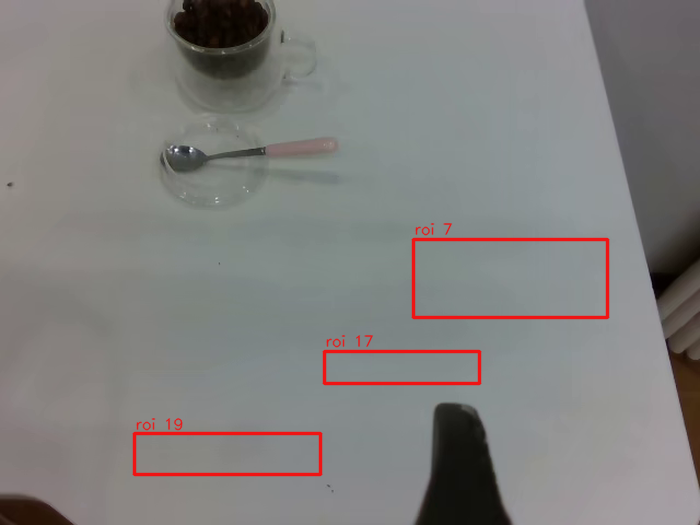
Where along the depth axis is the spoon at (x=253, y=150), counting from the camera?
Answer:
55.2 centimetres.
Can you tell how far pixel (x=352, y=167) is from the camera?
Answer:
55.2 centimetres.
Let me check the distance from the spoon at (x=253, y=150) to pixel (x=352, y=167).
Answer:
8.4 centimetres.
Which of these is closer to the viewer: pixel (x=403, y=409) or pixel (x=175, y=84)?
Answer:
Pixel (x=403, y=409).
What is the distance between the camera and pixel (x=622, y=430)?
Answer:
46.1 centimetres.
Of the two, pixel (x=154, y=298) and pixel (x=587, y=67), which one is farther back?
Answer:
Pixel (x=587, y=67).
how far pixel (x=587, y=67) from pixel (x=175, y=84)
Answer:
37.2 centimetres.
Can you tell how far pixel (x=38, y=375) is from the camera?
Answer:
45.9 centimetres.
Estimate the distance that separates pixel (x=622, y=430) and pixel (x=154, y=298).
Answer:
34.3 centimetres.
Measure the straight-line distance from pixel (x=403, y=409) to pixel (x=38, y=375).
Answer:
25.0 centimetres.
